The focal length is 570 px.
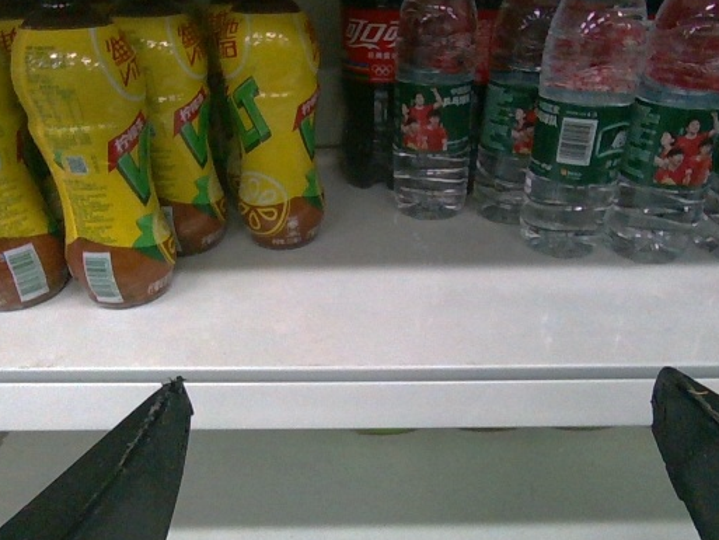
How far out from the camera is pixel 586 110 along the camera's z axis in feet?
1.204

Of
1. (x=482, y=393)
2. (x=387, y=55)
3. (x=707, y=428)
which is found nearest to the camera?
(x=707, y=428)

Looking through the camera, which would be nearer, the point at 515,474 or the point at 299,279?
the point at 299,279

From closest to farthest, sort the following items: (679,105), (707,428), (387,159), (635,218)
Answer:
(707,428), (679,105), (635,218), (387,159)

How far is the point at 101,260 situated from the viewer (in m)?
0.342

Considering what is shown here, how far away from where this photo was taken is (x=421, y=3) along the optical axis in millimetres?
412

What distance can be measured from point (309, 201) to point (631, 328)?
23.8 cm

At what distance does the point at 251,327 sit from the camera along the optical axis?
1.159ft

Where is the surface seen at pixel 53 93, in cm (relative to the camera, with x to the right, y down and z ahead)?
(-15.7, -9.1, 29.2)

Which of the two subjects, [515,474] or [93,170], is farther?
[515,474]

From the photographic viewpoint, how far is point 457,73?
0.427 metres

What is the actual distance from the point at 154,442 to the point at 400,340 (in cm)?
26.4

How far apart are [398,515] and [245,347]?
281 mm

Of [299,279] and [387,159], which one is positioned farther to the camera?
[387,159]

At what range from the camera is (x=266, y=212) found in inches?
16.37

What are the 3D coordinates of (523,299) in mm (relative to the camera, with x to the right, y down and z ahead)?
(111, 20, 379)

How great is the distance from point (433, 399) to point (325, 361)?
0.213 feet

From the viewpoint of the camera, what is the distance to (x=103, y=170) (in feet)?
1.047

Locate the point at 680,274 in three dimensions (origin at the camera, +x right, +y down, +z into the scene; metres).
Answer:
(0.232, 0.003, 0.404)

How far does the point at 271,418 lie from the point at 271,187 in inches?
6.68

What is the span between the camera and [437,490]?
545 millimetres

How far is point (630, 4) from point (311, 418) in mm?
320

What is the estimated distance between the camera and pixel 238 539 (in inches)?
19.78
